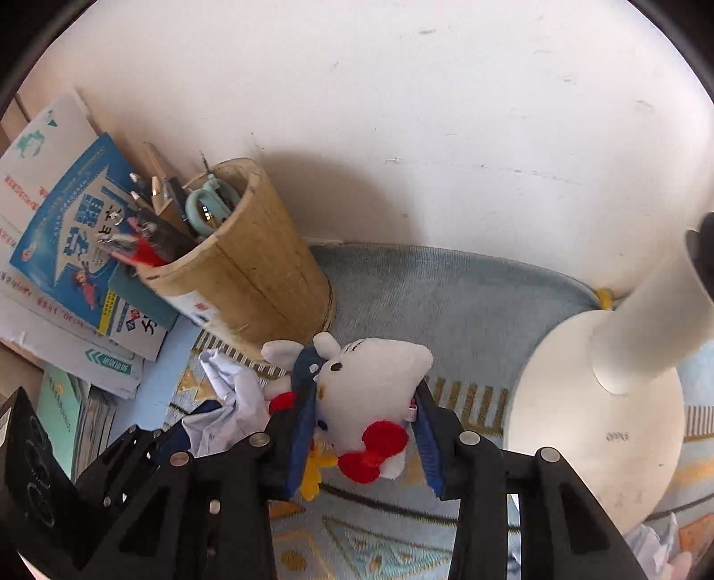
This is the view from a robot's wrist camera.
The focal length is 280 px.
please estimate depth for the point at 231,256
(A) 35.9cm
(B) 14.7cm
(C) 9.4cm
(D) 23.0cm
B
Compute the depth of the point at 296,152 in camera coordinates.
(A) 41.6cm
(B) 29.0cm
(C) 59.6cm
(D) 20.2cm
D
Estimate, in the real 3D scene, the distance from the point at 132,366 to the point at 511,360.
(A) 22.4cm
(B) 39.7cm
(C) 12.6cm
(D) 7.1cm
B
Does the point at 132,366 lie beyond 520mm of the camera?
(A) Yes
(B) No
B
